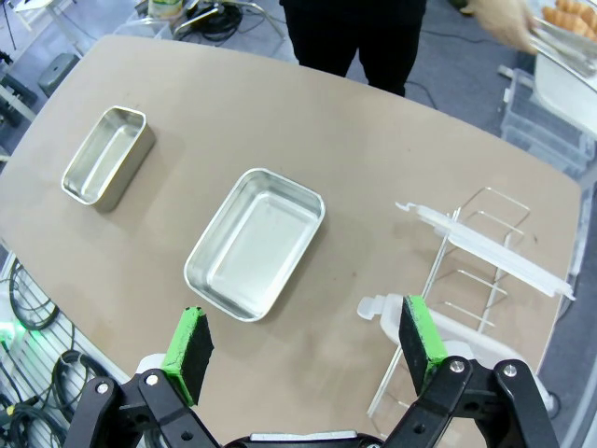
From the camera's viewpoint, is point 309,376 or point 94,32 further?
point 94,32

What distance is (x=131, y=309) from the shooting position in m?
0.472

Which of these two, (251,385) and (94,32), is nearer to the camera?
(251,385)

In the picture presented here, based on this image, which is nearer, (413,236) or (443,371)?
(443,371)

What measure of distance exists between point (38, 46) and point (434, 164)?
3.485m

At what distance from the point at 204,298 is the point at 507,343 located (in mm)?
426

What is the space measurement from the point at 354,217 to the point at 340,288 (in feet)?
0.334

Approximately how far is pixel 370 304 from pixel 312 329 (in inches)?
4.80

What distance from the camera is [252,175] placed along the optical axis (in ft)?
1.509

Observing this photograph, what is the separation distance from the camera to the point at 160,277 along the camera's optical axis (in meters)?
0.480

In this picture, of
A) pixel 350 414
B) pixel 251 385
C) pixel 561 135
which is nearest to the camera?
pixel 350 414

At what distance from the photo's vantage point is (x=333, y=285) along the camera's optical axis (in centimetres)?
44.2

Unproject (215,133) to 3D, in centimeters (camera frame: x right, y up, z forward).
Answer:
(-13.9, 16.4, 54.5)

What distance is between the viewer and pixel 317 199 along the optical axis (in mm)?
444

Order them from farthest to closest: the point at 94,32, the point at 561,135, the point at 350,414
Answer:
the point at 94,32 → the point at 561,135 → the point at 350,414

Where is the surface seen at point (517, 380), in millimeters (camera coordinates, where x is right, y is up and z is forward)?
(62, -42, 76)

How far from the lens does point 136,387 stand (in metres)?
0.087

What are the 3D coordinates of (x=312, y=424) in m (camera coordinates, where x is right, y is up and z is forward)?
(0.019, -0.248, 0.389)

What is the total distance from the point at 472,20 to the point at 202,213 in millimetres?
2238

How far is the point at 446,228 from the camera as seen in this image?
28.9 cm

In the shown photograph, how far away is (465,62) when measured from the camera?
1.603 m

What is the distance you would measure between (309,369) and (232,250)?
195mm

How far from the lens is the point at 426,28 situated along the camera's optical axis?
1.707 meters
